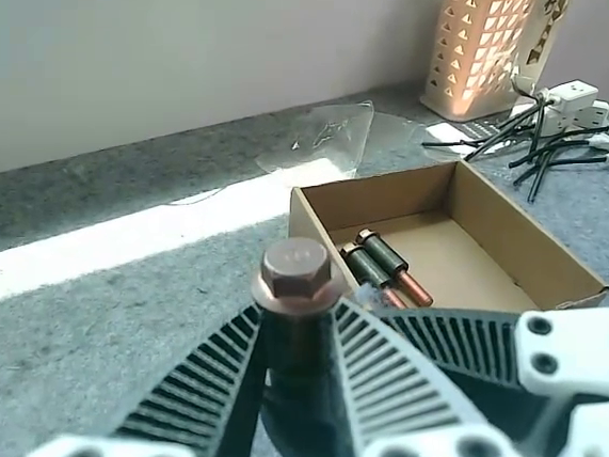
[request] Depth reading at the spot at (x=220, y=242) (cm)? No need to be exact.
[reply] 38
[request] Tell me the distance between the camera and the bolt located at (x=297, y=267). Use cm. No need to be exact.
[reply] 11
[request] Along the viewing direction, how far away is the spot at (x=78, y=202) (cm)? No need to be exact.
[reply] 40
